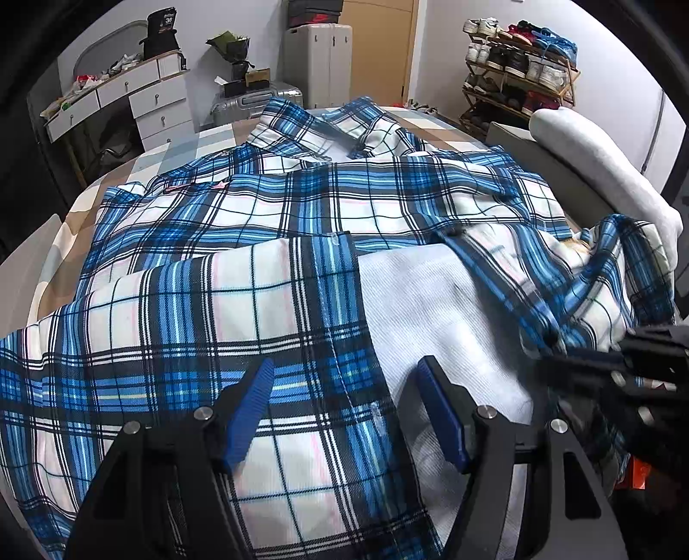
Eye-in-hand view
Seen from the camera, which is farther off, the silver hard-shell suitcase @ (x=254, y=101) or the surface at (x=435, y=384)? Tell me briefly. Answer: The silver hard-shell suitcase @ (x=254, y=101), it's more distant.
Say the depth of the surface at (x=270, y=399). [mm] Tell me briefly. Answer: Approximately 98 millimeters.
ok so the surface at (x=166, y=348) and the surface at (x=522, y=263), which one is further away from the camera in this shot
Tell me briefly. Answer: The surface at (x=522, y=263) is more distant.
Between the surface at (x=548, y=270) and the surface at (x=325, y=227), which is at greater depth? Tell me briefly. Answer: The surface at (x=325, y=227) is the more distant one.
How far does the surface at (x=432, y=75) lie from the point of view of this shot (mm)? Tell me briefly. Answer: Depth: 1552 millimeters.
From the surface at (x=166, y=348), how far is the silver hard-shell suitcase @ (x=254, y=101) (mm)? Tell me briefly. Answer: The distance is about 1344 millimeters.
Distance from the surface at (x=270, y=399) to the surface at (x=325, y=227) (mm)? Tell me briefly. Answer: About 128 millimeters.
